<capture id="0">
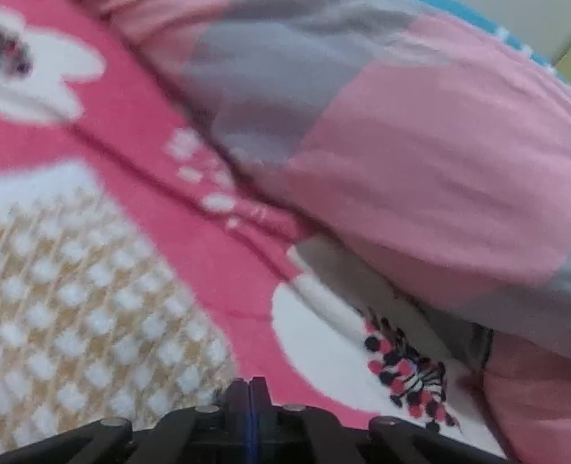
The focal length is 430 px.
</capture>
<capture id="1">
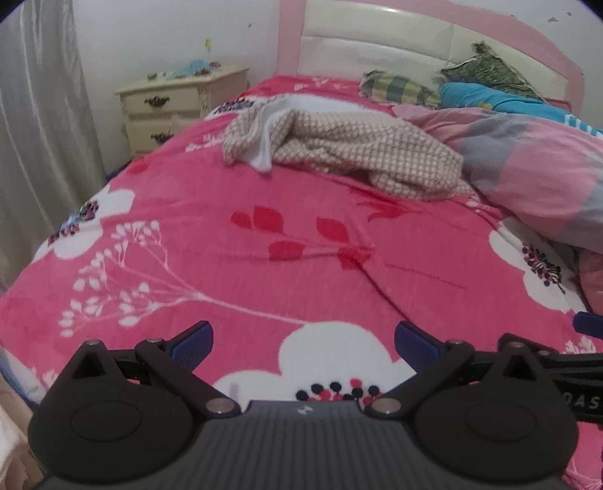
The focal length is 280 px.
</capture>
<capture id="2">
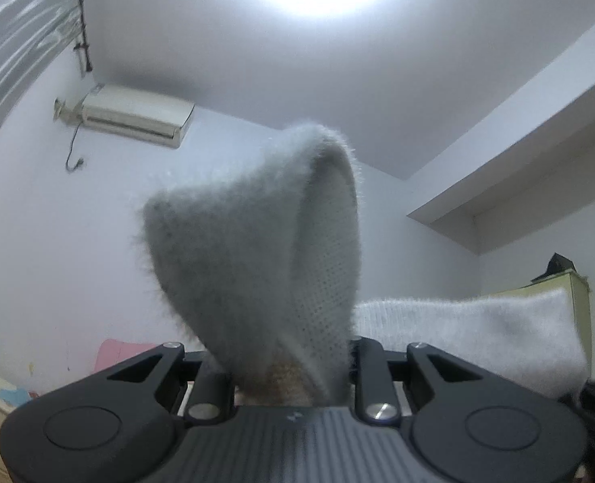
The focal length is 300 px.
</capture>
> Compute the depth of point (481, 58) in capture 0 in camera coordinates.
0.247 m.
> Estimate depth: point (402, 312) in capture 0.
0.318 m.
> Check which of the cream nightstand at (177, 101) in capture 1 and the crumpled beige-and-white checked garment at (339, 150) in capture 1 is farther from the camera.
The cream nightstand.
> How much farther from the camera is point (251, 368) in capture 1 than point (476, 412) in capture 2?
0.182 m.
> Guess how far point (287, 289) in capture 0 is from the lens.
0.254 m.
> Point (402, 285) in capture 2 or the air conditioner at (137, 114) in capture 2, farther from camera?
Point (402, 285) in capture 2.
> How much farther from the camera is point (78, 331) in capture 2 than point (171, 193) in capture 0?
0.978 m.
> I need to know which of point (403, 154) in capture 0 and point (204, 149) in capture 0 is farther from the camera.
Point (204, 149) in capture 0.
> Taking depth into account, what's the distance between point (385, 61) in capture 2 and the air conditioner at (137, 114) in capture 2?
1.574 m.
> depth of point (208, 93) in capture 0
0.309 m.
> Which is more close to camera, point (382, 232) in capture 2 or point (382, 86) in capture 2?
Point (382, 86) in capture 2.
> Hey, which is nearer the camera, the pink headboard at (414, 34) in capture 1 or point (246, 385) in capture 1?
Point (246, 385) in capture 1.
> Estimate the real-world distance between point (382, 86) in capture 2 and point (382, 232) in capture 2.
1.029 m.
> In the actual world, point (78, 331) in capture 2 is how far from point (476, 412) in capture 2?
1.736 m.
